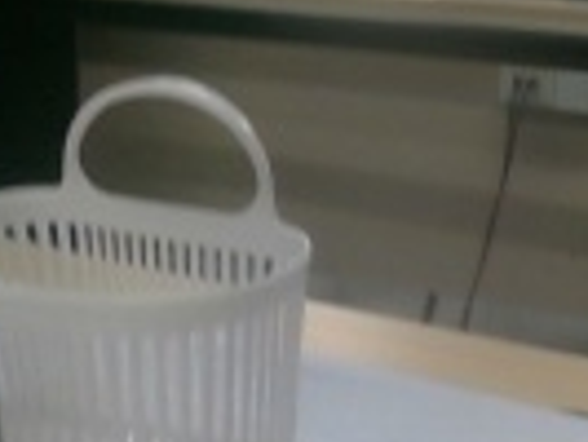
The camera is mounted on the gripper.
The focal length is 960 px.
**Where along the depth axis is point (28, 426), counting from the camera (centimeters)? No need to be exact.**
approx. 31 cm

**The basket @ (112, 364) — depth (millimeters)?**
approx. 291 mm

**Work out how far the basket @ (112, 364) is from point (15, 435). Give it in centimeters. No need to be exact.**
approx. 5 cm

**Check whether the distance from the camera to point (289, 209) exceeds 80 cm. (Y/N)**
Y

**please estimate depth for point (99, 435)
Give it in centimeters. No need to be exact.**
approx. 30 cm

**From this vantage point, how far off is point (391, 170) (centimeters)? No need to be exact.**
approx. 165 cm

